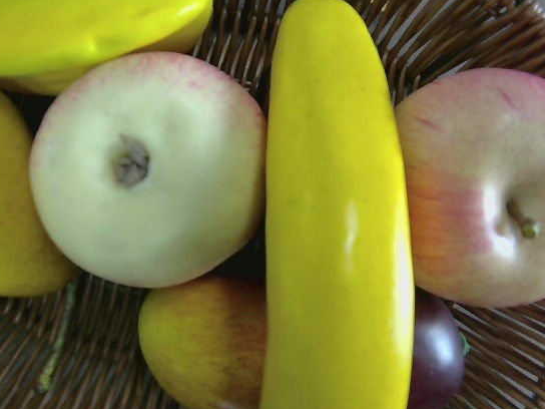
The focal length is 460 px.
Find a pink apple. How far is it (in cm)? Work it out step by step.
Pixel: (498, 140)
Edge pixels: (489, 68), (516, 304)
Size in pixels = √((516 - 489)² + (304 - 68)²) = 238 px
Real size ≈ 7.6 cm
Distance = focal length · real size / size in pixels = 460 · 7.6 / 238 = 14.7 cm
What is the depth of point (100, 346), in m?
0.20
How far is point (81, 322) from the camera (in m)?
0.20
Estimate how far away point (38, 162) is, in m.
0.13
